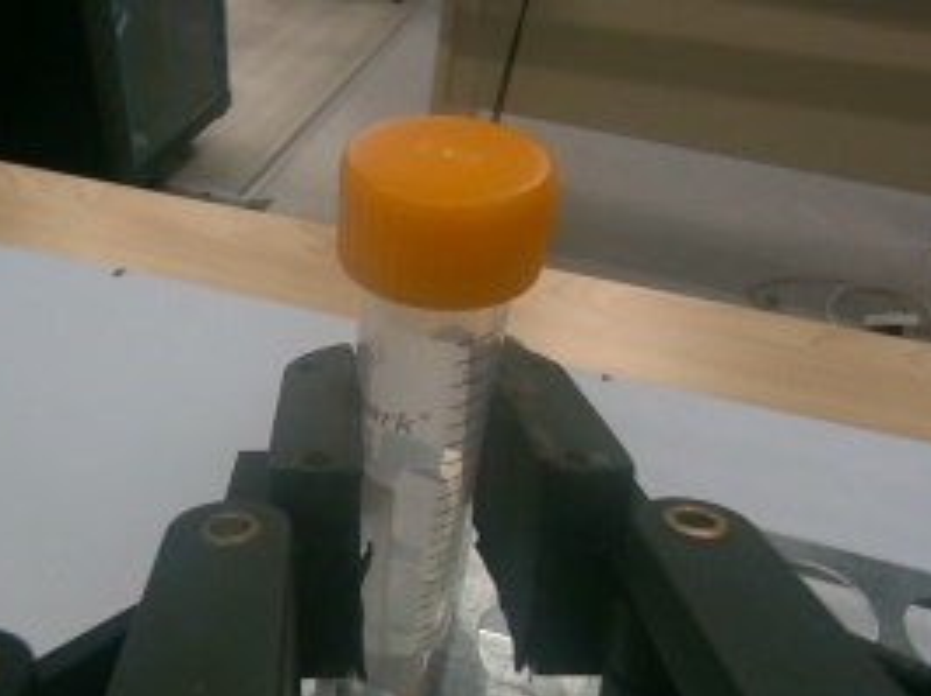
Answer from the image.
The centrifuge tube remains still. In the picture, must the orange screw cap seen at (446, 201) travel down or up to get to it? down
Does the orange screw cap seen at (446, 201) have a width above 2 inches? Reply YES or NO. NO
